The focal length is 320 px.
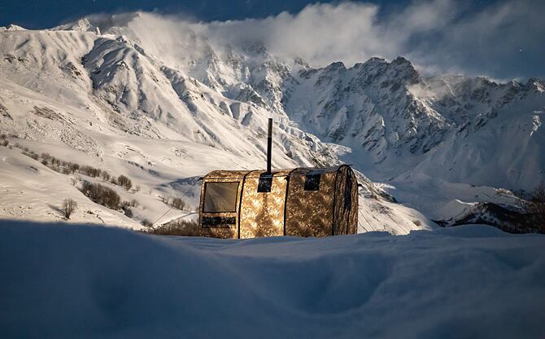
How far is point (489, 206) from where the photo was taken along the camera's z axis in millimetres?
47812

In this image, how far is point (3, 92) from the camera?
28531 millimetres

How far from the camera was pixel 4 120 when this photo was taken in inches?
960

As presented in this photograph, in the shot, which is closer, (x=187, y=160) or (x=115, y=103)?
(x=187, y=160)

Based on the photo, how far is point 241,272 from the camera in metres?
2.37

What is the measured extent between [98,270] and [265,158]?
5246cm

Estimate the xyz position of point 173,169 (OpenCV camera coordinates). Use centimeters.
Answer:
(-789, 3, 2572)

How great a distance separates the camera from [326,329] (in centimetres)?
188

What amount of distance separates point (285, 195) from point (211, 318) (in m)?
7.98

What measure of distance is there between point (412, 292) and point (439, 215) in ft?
272

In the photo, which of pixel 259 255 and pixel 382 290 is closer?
pixel 382 290

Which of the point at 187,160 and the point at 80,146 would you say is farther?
the point at 187,160

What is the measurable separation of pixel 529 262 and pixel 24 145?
25.3 meters

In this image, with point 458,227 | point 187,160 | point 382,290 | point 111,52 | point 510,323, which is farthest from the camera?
point 111,52

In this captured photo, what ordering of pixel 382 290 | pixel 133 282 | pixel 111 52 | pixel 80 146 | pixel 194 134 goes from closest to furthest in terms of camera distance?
pixel 133 282 < pixel 382 290 < pixel 80 146 < pixel 194 134 < pixel 111 52

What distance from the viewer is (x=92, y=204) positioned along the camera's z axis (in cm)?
1168

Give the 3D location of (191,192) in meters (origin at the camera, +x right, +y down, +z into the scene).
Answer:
(-5.29, 1.51, 21.06)

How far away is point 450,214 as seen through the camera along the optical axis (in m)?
71.1

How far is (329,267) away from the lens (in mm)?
2469

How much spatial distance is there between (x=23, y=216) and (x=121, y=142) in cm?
2243

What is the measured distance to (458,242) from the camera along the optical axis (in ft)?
9.64

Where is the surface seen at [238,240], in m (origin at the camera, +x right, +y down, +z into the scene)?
(-0.50, 1.05, 4.77)

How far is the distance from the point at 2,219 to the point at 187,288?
3.97 ft
